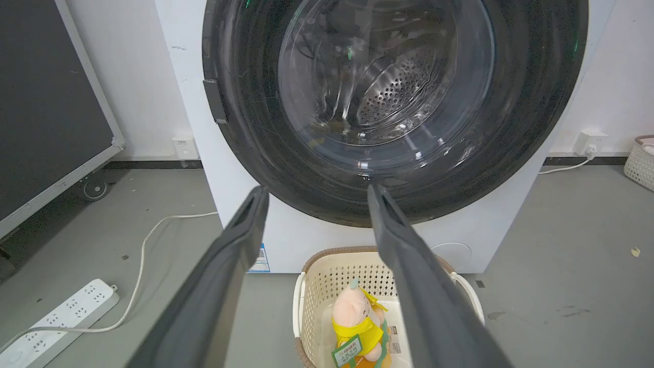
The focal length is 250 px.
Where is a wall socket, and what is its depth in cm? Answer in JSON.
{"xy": [591, 137], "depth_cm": 95.5}
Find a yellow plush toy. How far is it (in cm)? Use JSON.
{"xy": [357, 311], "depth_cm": 41.7}
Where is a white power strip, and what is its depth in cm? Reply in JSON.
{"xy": [89, 307], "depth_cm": 56.0}
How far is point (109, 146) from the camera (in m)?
0.943
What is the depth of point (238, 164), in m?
0.445
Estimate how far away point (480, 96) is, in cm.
37.9
